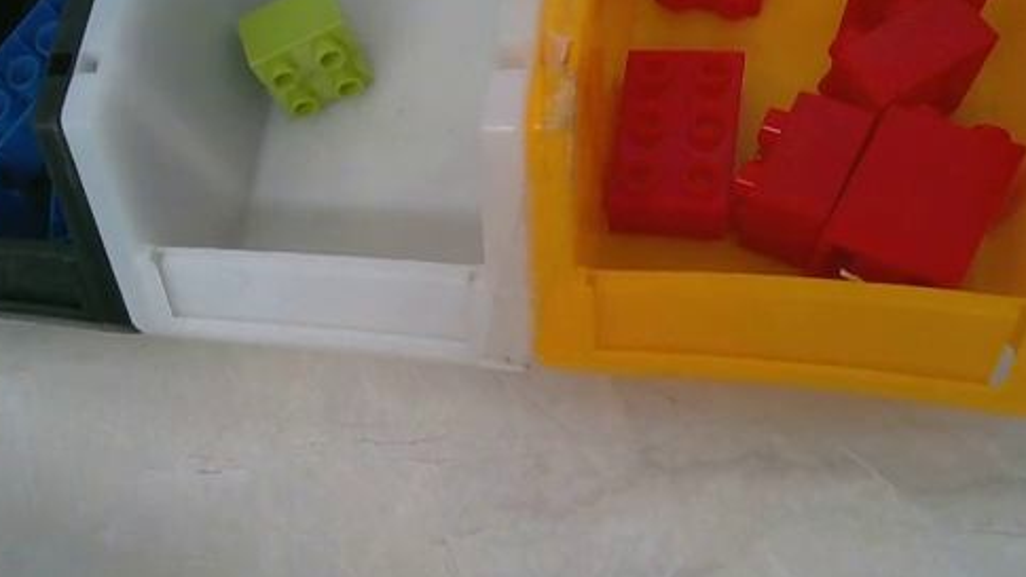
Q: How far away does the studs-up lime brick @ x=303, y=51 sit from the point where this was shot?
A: In this image, the depth of the studs-up lime brick @ x=303, y=51 is roughly 10.1 inches.
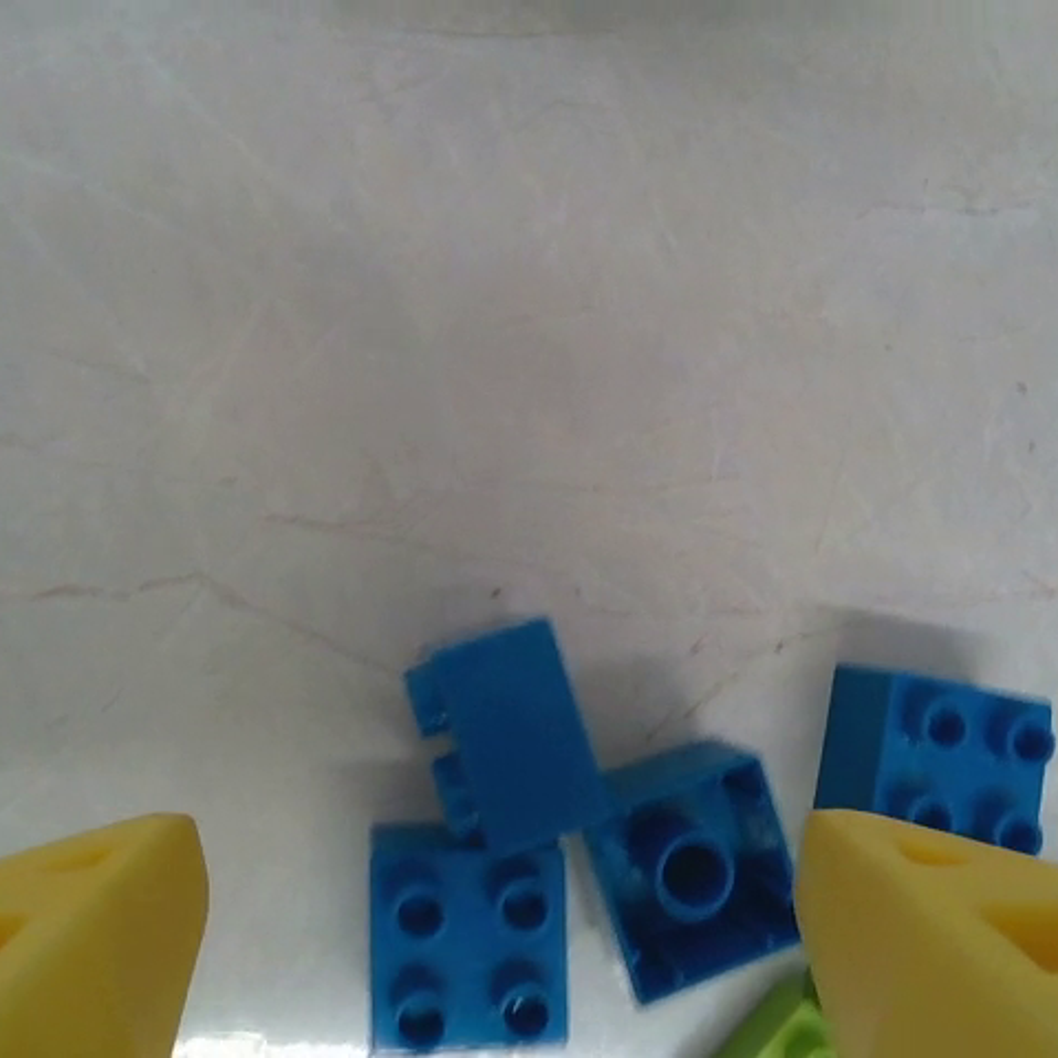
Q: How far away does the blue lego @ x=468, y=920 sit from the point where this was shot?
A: In this image, the depth of the blue lego @ x=468, y=920 is roughly 5.3 inches.
